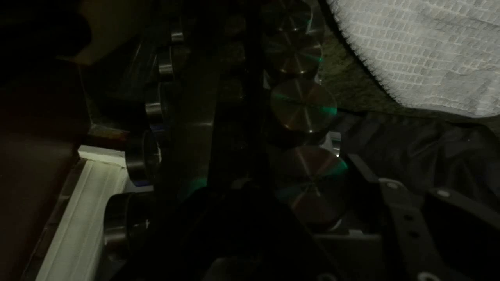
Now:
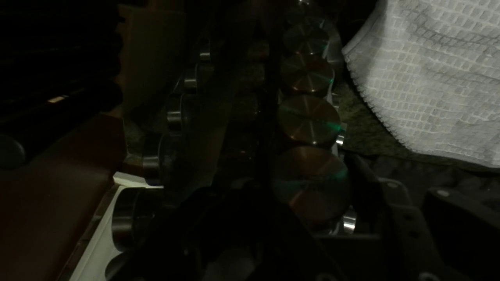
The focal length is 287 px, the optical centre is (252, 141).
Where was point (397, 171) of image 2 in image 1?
[383, 127]
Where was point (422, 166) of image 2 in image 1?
[408, 121]
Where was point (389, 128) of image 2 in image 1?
[381, 82]
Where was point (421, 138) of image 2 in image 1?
[412, 92]
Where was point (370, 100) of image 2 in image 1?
[363, 51]
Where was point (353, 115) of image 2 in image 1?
[345, 69]
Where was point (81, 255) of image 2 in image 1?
[50, 241]
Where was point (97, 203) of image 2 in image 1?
[62, 182]
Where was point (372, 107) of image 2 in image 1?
[364, 60]
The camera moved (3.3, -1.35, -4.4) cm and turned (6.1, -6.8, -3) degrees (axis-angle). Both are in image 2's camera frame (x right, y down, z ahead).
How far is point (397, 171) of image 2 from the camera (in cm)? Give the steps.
Match in image 1: (383, 127)
Lens distortion: small
Without the rotation = (383, 127) rotated by (-6.1, 6.8, 3) degrees = (427, 166)
Parallax in x = 427 - 397 = 30 px
Pixels from centre = 427 - 252 = 175 px
Depth = (focal length * move right - pixels from centre * move ahead) / parallax = (287 * 3.3 - 175 * (-4.4)) / 30 = (947.1 - (-770)) / 30 = 1717.1 / 30 = 57.2 cm
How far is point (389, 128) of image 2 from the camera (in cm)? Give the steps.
Match in image 1: (381, 82)
Lens distortion: small
Without the rotation = (381, 82) rotated by (-6.1, 6.8, 3) degrees = (424, 119)
Parallax in x = 424 - 389 = 35 px
Pixels from centre = 424 - 252 = 172 px
Depth = (focal length * move right - pixels from centre * move ahead) / parallax = (287 * 3.3 - 172 * (-4.4)) / 35 = (947.1 - (-756.8)) / 35 = 1703.9 / 35 = 48.7 cm
